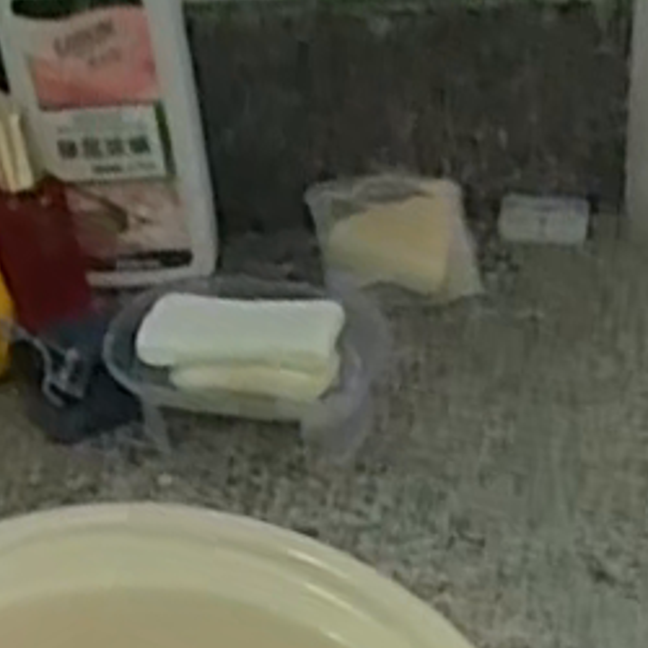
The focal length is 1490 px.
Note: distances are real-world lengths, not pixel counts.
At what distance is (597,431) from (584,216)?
0.20 m

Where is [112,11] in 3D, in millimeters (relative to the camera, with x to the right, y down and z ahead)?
(-108, -161, 814)

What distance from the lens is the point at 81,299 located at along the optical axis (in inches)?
35.45

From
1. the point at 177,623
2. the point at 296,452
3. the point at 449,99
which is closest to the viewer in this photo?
the point at 177,623

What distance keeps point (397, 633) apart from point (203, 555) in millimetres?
103

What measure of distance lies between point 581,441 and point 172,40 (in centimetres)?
31.2

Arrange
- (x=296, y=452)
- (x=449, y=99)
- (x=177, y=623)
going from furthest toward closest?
(x=449, y=99) → (x=296, y=452) → (x=177, y=623)

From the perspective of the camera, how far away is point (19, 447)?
0.83m

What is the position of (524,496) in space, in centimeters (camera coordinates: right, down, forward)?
(10.4, 8.9, 76.8)

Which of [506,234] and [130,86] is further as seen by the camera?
[506,234]

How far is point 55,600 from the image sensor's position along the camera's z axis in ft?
2.36

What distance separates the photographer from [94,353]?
0.81 meters

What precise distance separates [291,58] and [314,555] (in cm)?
30.2

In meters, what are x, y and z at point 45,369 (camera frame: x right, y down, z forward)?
(-0.148, 0.025, 0.822)

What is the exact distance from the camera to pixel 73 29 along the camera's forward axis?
827 mm

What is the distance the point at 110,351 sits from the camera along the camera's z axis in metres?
0.81

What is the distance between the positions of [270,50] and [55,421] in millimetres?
245

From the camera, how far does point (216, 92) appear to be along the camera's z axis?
893 mm

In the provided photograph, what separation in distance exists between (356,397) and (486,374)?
8.7 centimetres

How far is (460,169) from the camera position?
933 mm

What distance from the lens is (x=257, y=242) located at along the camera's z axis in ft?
3.12

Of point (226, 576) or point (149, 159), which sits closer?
point (226, 576)

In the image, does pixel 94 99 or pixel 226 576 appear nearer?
pixel 226 576
